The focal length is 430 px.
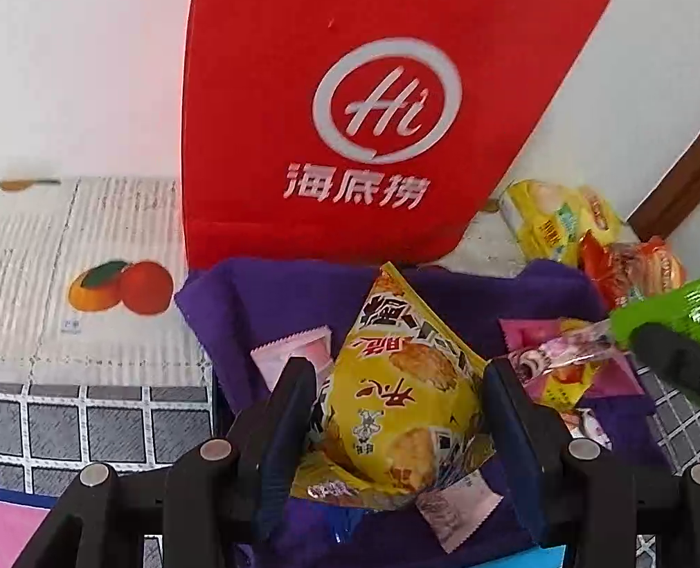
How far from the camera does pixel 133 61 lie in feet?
0.847

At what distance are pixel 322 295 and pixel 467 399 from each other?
0.196 meters

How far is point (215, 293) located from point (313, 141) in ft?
0.359

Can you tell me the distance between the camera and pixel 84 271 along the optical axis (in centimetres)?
27.6

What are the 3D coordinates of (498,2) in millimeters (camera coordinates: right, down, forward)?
(72, -143, 172)

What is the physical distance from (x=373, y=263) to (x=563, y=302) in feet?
0.579

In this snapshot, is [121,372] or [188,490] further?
[121,372]

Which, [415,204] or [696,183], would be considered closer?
[415,204]

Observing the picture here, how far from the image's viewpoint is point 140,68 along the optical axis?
26.5 centimetres

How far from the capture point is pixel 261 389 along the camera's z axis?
25.6cm

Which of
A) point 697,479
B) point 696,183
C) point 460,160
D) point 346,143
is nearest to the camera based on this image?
point 697,479

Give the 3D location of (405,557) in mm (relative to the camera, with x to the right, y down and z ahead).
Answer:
(27, 161, 211)

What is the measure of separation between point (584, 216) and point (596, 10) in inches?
10.42

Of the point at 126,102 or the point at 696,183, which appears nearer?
the point at 126,102

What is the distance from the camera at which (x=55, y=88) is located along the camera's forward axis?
25.1 centimetres

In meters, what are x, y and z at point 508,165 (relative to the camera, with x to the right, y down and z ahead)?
(0.112, -0.085, 0.280)

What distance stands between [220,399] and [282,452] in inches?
6.04

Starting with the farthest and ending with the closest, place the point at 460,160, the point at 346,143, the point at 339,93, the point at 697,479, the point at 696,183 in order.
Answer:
the point at 696,183
the point at 460,160
the point at 346,143
the point at 339,93
the point at 697,479

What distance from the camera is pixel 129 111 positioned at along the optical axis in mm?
291

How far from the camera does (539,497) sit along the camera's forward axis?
0.211 ft

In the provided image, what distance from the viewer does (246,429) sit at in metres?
0.085

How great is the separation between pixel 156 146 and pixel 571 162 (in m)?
0.467

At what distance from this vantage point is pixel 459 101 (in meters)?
0.223
